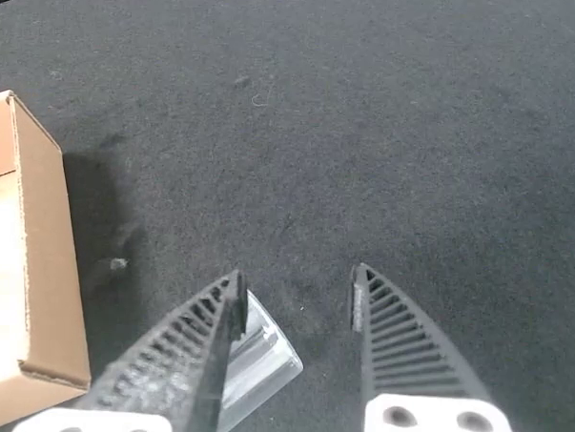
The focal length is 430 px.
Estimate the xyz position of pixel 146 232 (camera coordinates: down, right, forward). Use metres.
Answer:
(0.009, -0.075, 0.229)

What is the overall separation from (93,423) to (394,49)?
0.850 ft

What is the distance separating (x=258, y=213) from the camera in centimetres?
22.7

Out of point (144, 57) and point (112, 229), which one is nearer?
point (112, 229)

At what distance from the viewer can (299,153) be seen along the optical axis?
0.793 feet

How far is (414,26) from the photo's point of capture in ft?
0.906

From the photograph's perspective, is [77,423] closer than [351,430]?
Yes

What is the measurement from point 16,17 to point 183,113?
0.596ft

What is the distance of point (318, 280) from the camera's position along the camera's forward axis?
8.13 inches

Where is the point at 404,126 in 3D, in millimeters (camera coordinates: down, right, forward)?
(-50, 65, 242)

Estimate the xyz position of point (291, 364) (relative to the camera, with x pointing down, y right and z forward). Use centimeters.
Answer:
(6.5, 0.2, 18.9)

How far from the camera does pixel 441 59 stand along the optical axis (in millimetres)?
261

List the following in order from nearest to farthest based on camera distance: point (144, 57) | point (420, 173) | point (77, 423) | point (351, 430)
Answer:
1. point (77, 423)
2. point (351, 430)
3. point (420, 173)
4. point (144, 57)

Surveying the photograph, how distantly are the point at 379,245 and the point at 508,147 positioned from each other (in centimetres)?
8.7

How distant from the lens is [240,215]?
8.97 inches

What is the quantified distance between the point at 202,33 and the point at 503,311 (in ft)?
0.812

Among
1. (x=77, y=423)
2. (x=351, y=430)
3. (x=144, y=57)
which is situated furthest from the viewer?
(x=144, y=57)

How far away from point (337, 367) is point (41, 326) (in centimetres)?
12.1

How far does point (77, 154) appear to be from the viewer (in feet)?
0.851

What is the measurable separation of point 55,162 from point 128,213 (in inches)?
2.04

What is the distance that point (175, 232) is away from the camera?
0.227 m

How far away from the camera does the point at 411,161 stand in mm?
231

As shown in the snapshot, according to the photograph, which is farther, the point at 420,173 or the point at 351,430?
the point at 420,173
